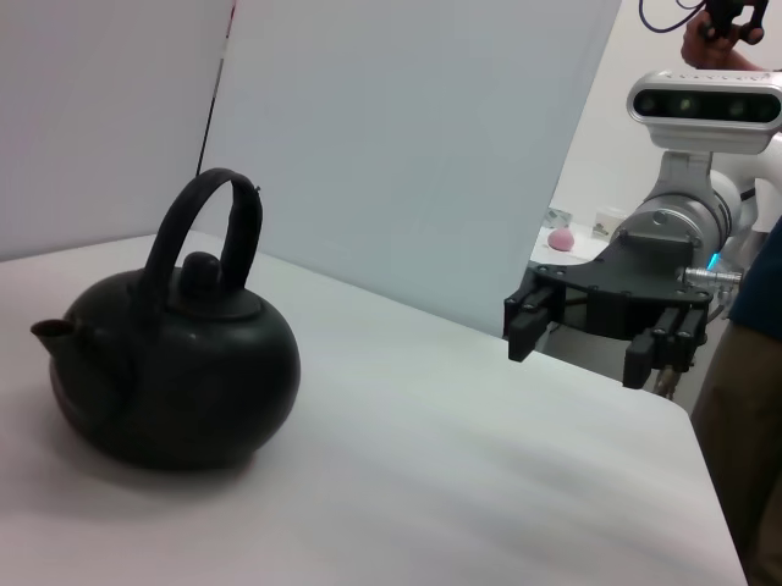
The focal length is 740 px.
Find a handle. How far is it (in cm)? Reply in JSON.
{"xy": [246, 220], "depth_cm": 43.6}
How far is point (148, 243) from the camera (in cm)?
79.9
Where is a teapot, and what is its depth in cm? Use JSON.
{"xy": [175, 369], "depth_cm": 36.7}
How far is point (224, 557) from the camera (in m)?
0.35
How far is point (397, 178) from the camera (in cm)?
82.6
